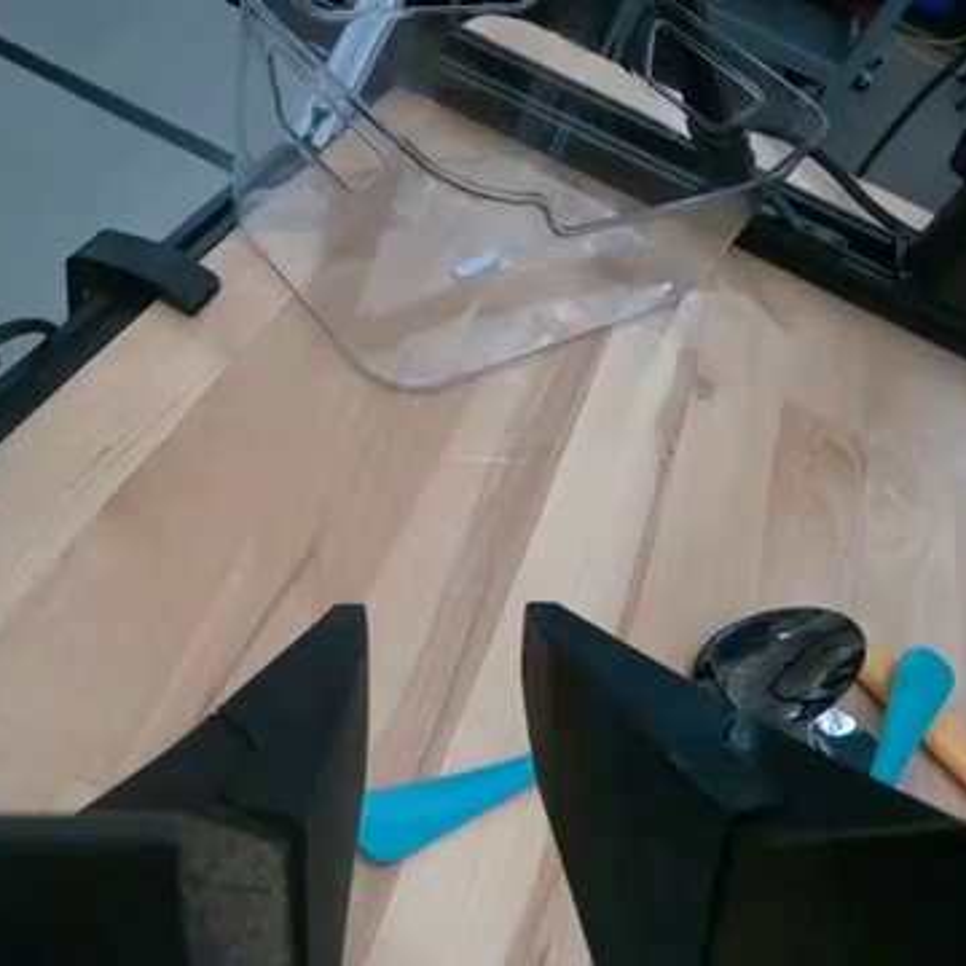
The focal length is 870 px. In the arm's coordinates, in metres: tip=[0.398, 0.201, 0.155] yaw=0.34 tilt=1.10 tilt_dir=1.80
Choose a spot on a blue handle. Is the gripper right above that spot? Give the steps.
Blue handle: pixel (924, 682)
Spot straight below the gripper: (267, 953)
Gap right in the picture: about 0.246 m
Gap up in the picture: about 0.105 m
Picture right, in the arm's axes = (cos(yaw), sin(yaw)) = (cos(0.34), sin(0.34)) = (0.943, 0.333)
Picture up, in the arm's axes = (-sin(yaw), cos(yaw)) = (-0.333, 0.943)
Move = gap right * picture right + gap up * picture up = 0.246 * (0.943, 0.333) + 0.105 * (-0.333, 0.943) = (0.197, 0.181) m
Target = tip + move = (0.398, 0.201) + (0.197, 0.181) = (0.595, 0.382) m
Length of the move = sqrt(0.197^2 + 0.181^2) = 0.268 m
Lined up (within 0.02 m)? 0.268 >= 0.02, so no
